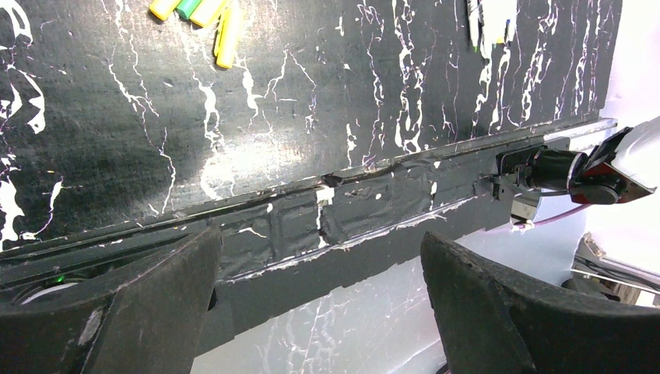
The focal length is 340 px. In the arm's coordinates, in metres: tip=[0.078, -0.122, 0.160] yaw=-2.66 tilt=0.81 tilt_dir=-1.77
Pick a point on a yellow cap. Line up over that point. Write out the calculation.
Yellow cap: at (209, 15)
Spot straight below the gripper: (220, 170)
Gap right in the picture ~ 0.000 m
Gap up in the picture ~ 0.112 m
Picture right, in the arm's axes = (cos(yaw), sin(yaw)) = (cos(-2.66), sin(-2.66)) = (-0.886, -0.463)
Picture up, in the arm's axes = (-sin(yaw), cos(yaw)) = (0.463, -0.886)
Move = gap right * picture right + gap up * picture up = 0.000 * (-0.886, -0.463) + 0.112 * (0.463, -0.886) = (0.052, -0.099) m
Goal = tip + move = (0.078, -0.122) + (0.052, -0.099) = (0.130, -0.221) m
Length of the move = sqrt(0.052**2 + (-0.099)**2) = 0.112 m
Lined up before moving (within 0.02 m)? 0.112 >= 0.02, so no
